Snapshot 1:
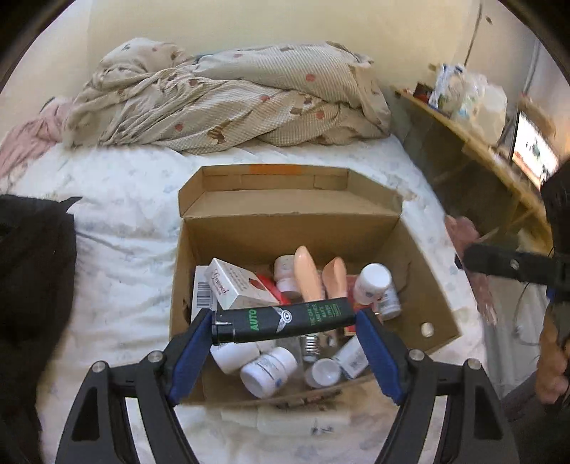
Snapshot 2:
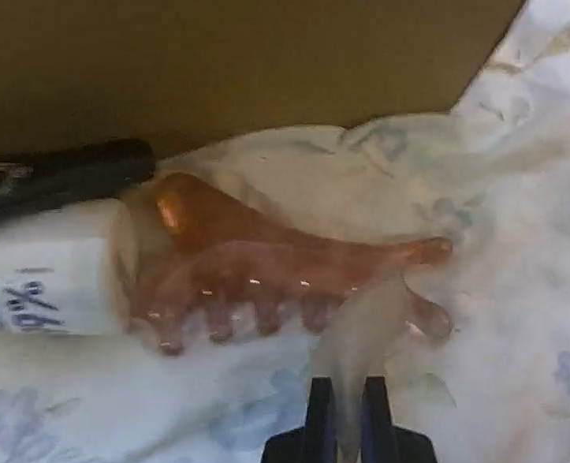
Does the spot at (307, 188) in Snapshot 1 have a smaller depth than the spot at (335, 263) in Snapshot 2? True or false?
false
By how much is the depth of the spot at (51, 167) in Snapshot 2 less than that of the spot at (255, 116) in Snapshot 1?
28.1 cm
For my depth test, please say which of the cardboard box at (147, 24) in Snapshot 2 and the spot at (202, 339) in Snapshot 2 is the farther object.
the spot at (202, 339) in Snapshot 2
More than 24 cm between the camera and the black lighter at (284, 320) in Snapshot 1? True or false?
false
